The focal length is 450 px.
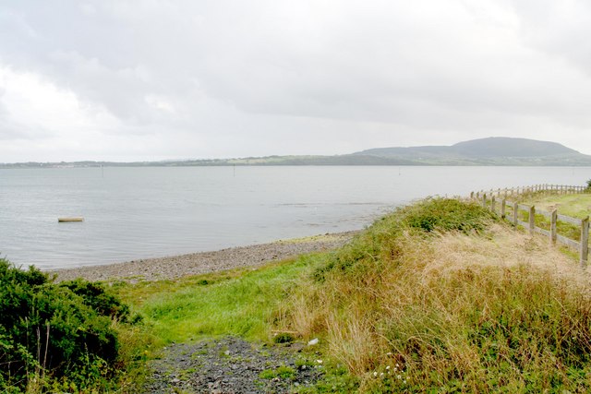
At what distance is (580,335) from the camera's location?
567cm

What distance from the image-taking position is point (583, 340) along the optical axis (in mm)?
5660

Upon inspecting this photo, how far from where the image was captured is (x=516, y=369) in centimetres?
517

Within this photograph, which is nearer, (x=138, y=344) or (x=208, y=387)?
(x=208, y=387)

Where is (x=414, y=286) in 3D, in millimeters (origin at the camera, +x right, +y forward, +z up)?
(2128, 8141, -1606)

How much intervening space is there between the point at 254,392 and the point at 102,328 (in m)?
2.46

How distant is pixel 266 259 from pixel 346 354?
66.3 feet

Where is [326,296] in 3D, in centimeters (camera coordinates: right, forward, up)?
(66, 966, -212)

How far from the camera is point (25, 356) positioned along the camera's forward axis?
5754 millimetres

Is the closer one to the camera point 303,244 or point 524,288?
point 524,288

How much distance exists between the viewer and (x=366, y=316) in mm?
7824

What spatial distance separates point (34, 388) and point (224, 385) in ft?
8.04

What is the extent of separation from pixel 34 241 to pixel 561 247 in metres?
41.1

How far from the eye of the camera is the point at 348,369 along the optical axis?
20.7 ft

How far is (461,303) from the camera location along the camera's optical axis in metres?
6.66

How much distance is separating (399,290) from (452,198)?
849 centimetres

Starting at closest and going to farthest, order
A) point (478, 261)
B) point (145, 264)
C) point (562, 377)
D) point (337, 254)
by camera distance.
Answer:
point (562, 377) → point (478, 261) → point (337, 254) → point (145, 264)

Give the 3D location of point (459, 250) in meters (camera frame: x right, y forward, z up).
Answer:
(3.26, 9.04, -1.07)

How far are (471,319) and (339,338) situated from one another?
2080mm

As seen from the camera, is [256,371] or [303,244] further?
[303,244]

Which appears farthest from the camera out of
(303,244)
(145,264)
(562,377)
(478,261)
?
(303,244)

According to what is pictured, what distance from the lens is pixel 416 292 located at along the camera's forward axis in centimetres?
749

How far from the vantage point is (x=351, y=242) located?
43.2 ft
